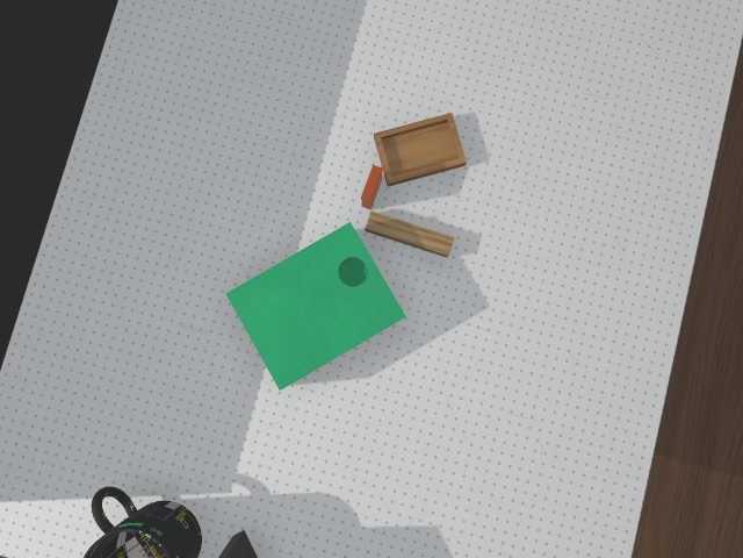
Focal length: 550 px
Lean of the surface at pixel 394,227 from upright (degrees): 90
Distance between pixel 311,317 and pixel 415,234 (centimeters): 15
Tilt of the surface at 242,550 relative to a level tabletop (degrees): 90
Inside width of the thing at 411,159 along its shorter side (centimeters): 5
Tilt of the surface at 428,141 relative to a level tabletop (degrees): 0
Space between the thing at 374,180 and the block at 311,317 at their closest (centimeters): 3
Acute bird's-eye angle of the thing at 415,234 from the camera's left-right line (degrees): 18
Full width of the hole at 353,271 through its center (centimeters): 3
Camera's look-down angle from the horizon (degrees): 85
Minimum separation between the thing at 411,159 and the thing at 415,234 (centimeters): 4
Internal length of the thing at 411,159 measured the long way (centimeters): 8
